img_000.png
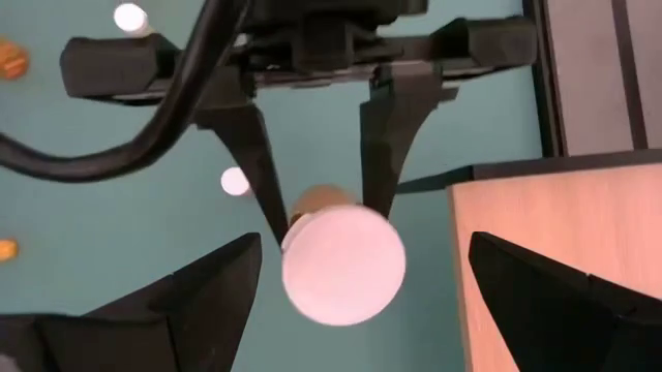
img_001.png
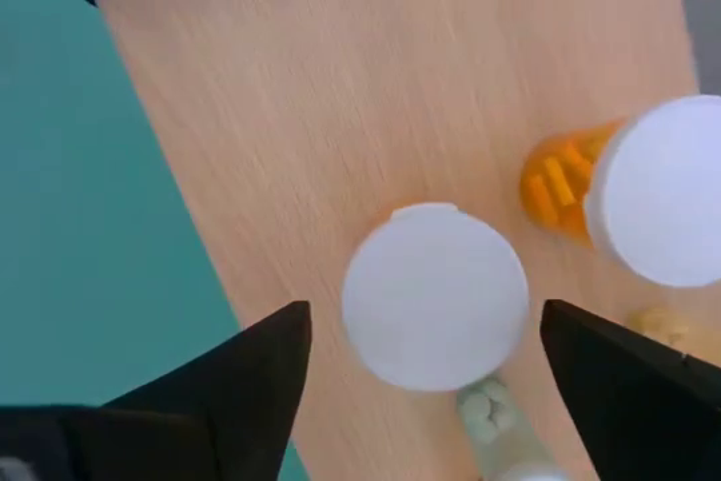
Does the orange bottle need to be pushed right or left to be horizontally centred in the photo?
Left
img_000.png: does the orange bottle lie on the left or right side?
Left
